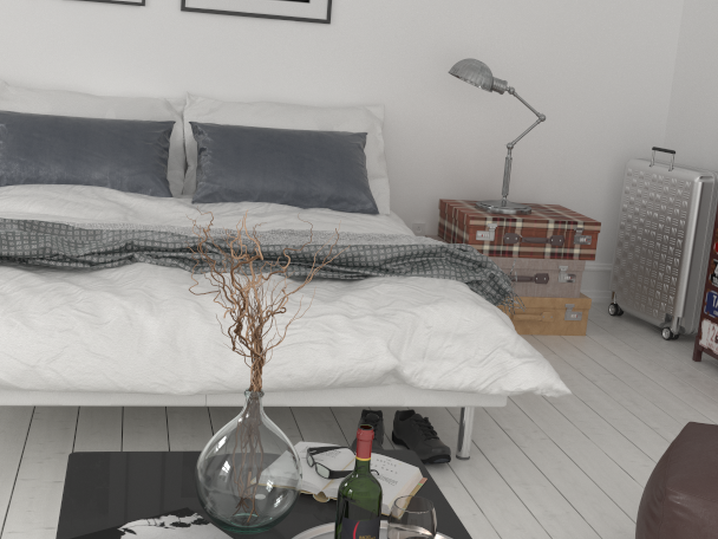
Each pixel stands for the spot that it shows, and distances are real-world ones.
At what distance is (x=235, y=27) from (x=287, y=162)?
87cm

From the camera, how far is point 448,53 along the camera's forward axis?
5.29 m

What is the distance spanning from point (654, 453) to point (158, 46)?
2964 mm

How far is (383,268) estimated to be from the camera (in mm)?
3501

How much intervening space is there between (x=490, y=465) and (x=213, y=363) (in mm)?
982

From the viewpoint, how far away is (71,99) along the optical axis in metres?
4.72

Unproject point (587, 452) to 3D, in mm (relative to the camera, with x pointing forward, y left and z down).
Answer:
(3510, -769, 613)

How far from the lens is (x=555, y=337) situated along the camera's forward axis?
4.94 metres

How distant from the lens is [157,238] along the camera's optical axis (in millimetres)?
3457

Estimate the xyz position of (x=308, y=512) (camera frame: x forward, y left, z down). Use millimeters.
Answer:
(2178, 104, 505)

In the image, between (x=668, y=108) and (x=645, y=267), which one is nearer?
(x=645, y=267)

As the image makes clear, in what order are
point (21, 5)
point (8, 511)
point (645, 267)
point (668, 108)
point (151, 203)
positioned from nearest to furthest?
point (8, 511), point (151, 203), point (21, 5), point (645, 267), point (668, 108)

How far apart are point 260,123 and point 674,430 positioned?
230 centimetres

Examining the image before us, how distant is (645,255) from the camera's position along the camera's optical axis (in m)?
5.19

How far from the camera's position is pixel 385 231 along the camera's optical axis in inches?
168

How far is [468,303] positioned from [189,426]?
39.8 inches

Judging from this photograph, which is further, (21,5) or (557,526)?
(21,5)

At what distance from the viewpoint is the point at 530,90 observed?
5423mm

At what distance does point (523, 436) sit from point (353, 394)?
773 millimetres

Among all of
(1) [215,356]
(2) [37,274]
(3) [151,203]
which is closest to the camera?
(1) [215,356]

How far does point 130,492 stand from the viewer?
7.24 ft

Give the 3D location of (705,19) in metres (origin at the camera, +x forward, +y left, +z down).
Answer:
(5.27, -1.75, -1.26)

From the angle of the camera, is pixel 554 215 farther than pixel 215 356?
Yes
